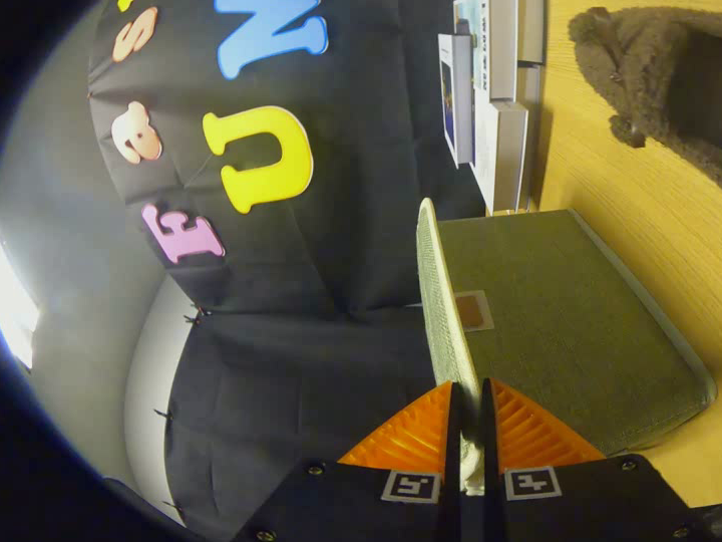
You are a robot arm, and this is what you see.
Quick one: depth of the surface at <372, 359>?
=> Estimated at 102.0 cm.
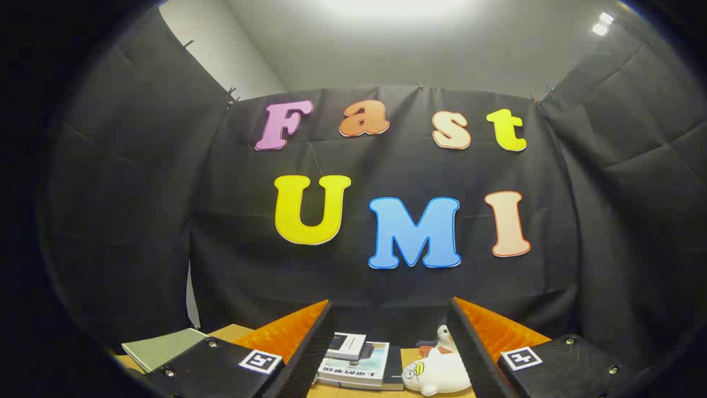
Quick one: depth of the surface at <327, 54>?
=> Estimated at 202.6 cm.
